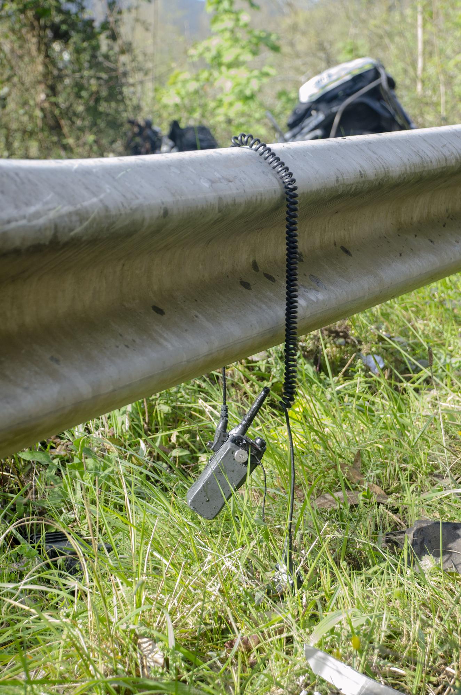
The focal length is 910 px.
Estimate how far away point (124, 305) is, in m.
1.12
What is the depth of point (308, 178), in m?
1.23
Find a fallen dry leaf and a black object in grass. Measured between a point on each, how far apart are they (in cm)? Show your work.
Fallen dry leaf: pixel (360, 479), depth ≈ 154.2 cm
Black object in grass: pixel (63, 549), depth ≈ 150.0 cm
Offset across the image ≈ 50.5 cm
Depth offset = 154.2 − 150.0 = 4.2 cm
Distance = √(offset across the image² + depth offset²) = √(50.5² + 4.2²) = 50.7 cm
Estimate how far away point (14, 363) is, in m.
1.02
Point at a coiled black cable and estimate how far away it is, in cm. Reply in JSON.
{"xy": [287, 306], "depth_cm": 126.6}
